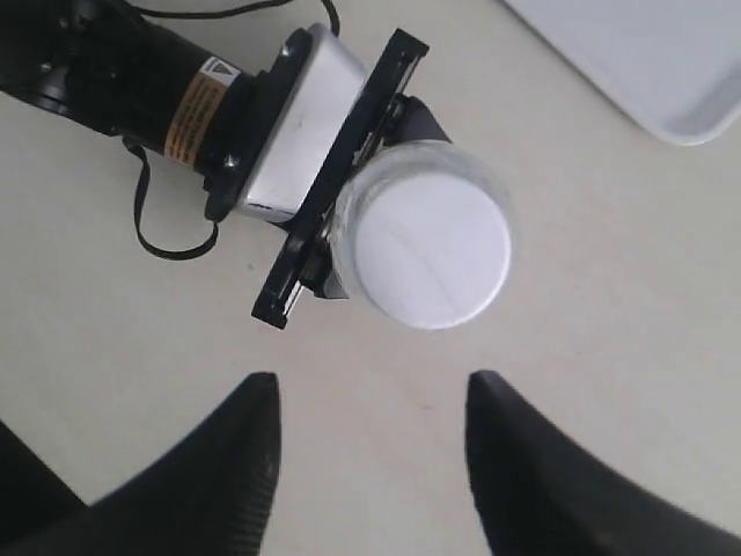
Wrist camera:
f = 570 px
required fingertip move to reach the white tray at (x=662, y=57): Right 8 in, up 2 in and forward 12 in.
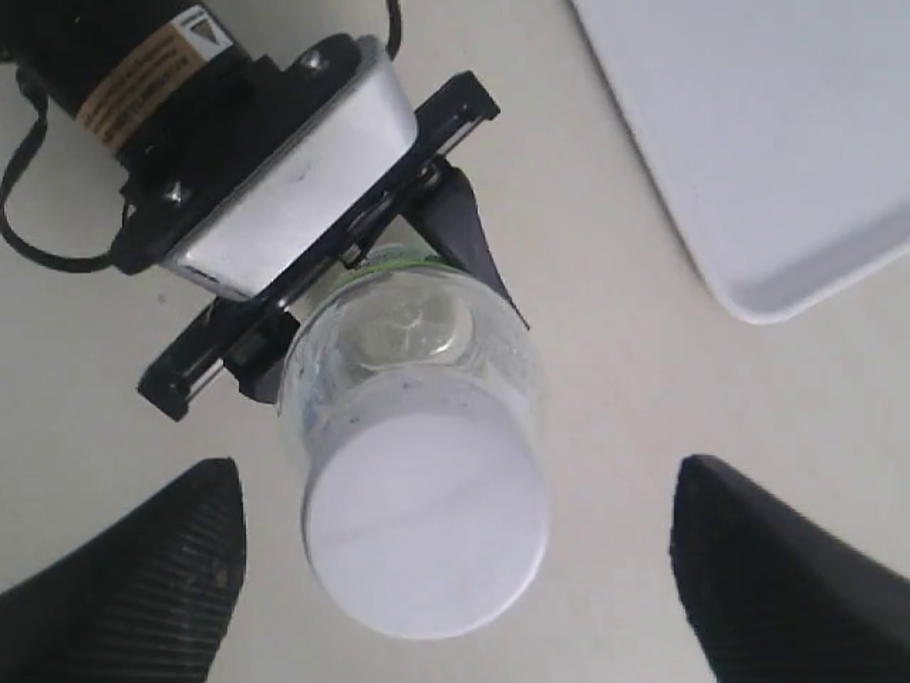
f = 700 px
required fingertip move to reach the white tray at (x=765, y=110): Right 7 in, up 2 in and forward 11 in.
